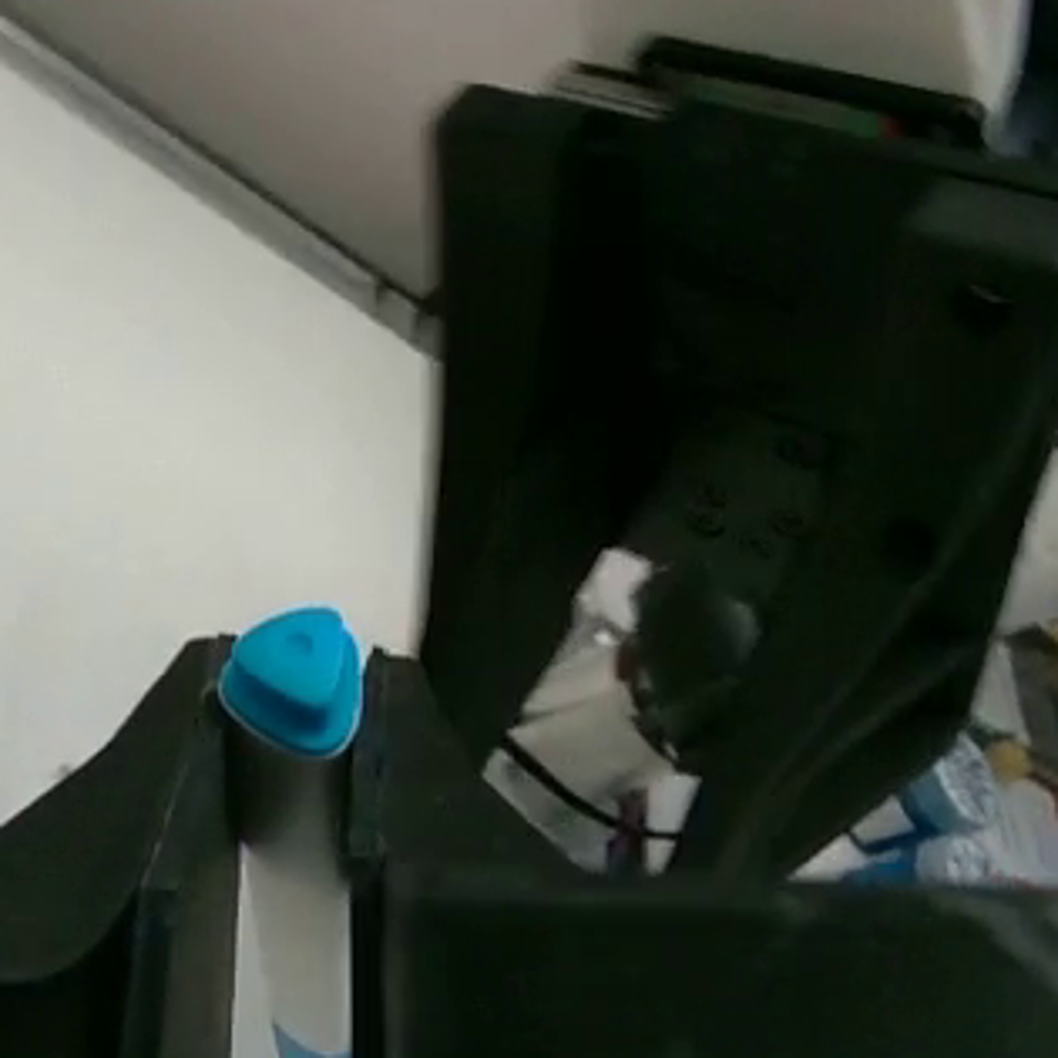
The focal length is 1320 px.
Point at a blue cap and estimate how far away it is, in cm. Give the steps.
Pixel: (293, 683)
Edge pixels: (290, 609), (290, 754)
Apparent size = 754 - 609 = 145 px
Real size: about 1.4 cm
Distance from the camera = focal length * real size / apparent size = 1320 * 1.4 / 145 = 12.7 cm
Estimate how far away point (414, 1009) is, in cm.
4.0
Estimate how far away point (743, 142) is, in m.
0.17
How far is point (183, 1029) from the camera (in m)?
0.09
